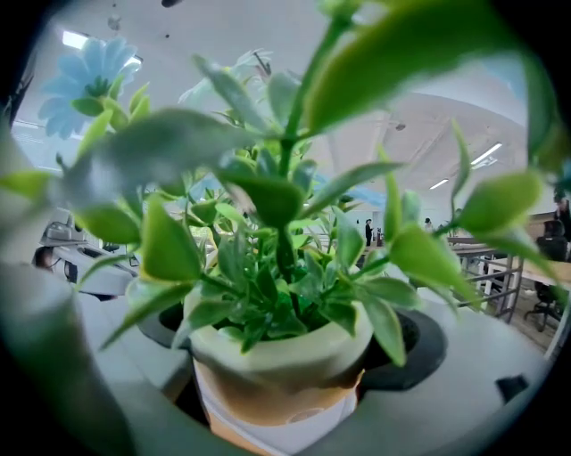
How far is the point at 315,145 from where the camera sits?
3.823m
